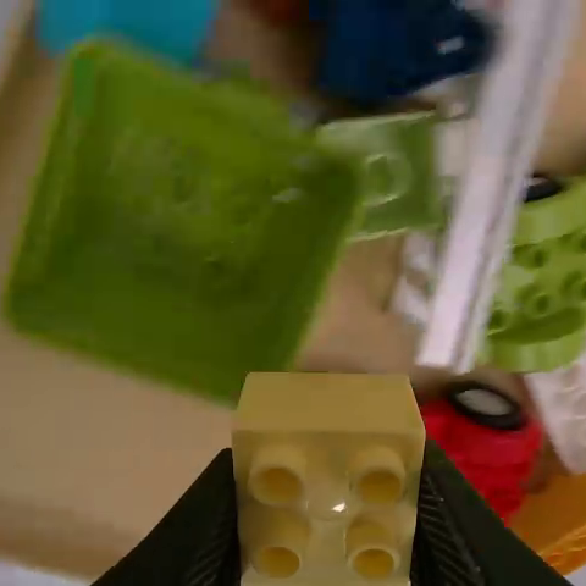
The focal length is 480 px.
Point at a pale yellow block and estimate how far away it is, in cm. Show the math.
Pixel: (329, 444)
Edges: (236, 479), (419, 479)
Span in the image = 419 - 236 = 183 px
True span ~ 3.0 cm
Depth = focal length * true span / span in the image = 480 * 3.0 / 183 = 7.9 cm
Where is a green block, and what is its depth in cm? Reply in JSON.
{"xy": [191, 219], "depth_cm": 13.5}
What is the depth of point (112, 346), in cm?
13.1
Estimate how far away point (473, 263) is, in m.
0.13
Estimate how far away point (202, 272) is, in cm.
14.0
